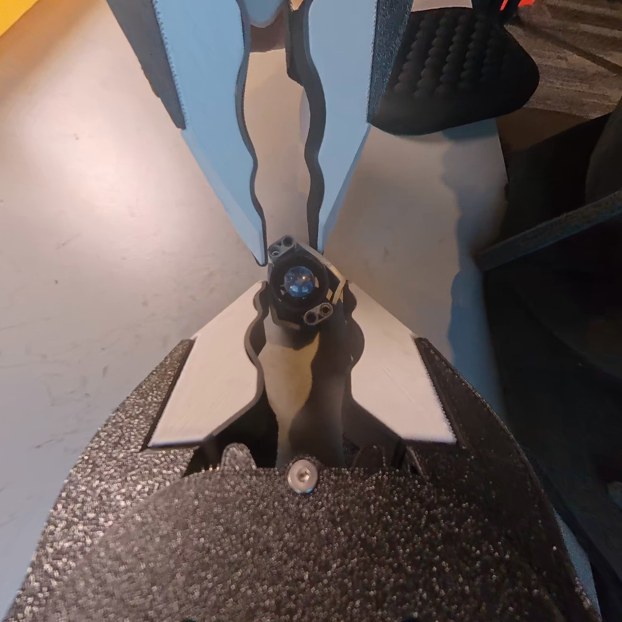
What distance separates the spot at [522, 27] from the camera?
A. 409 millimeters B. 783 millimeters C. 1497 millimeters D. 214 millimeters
C.
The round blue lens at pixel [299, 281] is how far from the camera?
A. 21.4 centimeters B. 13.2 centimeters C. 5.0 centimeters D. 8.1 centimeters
B.
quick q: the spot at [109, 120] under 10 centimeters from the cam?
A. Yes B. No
B.
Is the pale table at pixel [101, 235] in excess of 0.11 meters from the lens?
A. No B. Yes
B.
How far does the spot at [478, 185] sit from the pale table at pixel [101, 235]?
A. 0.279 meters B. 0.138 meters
A.
